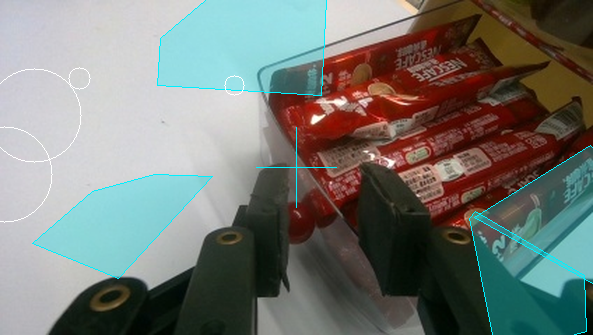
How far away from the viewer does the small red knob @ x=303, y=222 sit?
roughly 10.2 cm

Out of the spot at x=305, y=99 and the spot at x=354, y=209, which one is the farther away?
the spot at x=305, y=99

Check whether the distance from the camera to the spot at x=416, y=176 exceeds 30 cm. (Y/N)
N

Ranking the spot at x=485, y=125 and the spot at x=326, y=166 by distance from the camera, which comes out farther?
the spot at x=485, y=125

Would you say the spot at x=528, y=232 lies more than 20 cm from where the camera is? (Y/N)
N

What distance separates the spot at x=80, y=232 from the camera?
roughly 12.9 cm

